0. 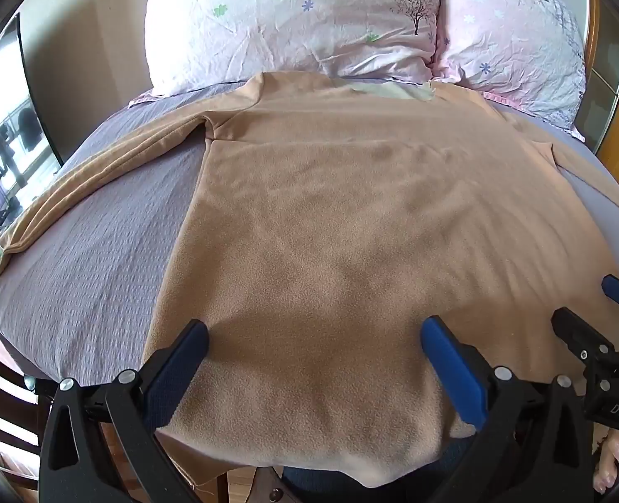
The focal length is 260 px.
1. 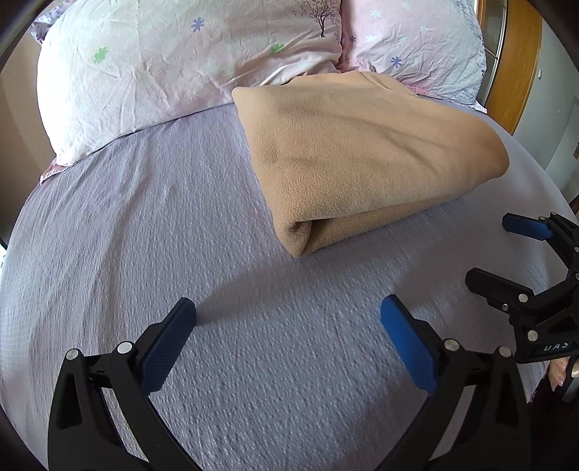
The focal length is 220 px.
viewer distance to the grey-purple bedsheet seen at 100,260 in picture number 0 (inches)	6
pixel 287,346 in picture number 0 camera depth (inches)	4
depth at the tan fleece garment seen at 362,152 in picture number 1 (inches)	5
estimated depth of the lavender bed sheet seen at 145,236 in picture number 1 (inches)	6
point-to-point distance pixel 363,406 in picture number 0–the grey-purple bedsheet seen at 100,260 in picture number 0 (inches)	7
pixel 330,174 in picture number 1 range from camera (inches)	5
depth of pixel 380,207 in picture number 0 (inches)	6
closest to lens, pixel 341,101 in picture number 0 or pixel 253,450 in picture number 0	pixel 253,450 in picture number 0
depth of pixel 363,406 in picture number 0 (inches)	4
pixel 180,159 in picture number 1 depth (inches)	8
